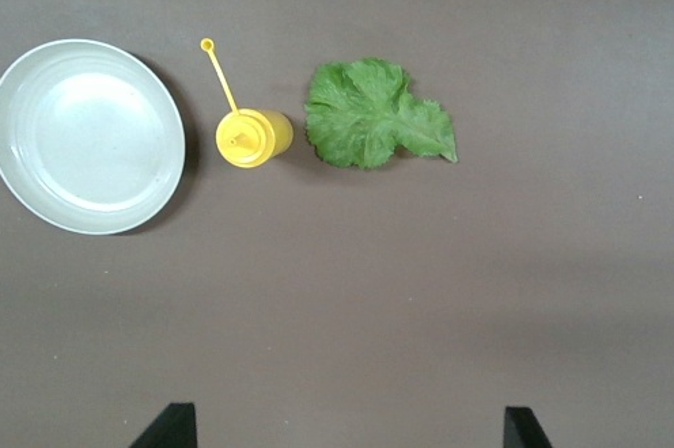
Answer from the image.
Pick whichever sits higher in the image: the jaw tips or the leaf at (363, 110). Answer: In the image, the leaf at (363, 110) appears higher than the jaw tips.
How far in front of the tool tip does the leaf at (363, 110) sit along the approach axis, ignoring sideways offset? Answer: Around 407 millimeters forward.
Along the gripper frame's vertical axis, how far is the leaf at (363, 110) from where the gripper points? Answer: It's 136 millimeters up in the gripper's frame.
